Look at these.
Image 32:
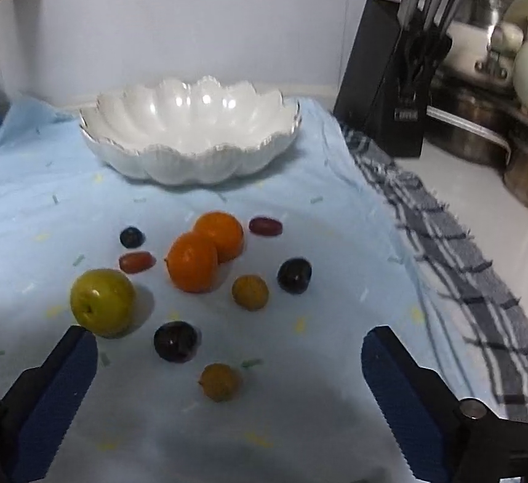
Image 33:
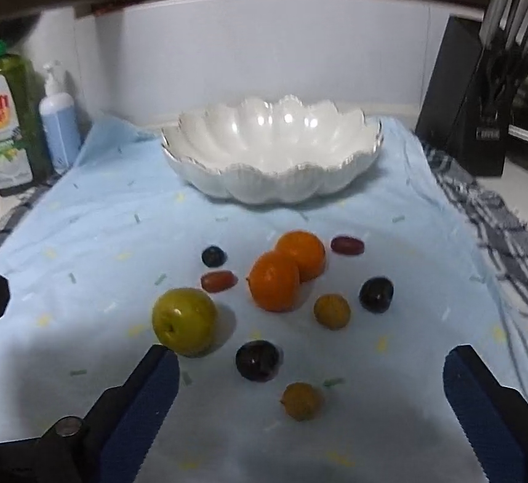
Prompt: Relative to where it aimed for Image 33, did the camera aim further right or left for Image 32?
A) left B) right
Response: B) right

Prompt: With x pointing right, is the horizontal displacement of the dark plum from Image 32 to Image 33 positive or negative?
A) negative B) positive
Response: B) positive

